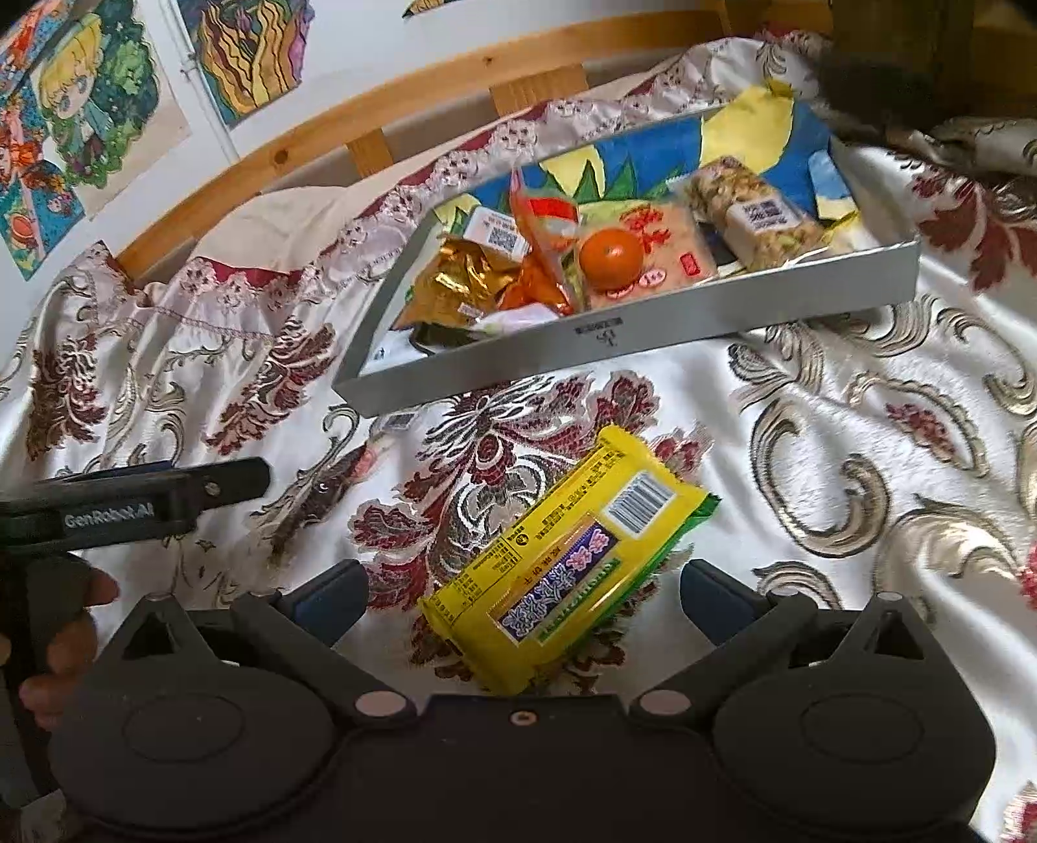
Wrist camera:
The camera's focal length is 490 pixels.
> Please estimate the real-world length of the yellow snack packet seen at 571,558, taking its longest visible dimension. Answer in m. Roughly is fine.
around 0.11 metres
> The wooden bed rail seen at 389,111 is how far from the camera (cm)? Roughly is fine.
around 47 centimetres
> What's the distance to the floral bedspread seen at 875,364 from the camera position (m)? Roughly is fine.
around 0.19 metres
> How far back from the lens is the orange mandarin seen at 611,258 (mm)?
around 233 millimetres
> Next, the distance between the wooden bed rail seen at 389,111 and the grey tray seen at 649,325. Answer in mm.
around 487 millimetres
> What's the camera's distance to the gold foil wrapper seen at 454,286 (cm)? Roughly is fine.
around 28 centimetres
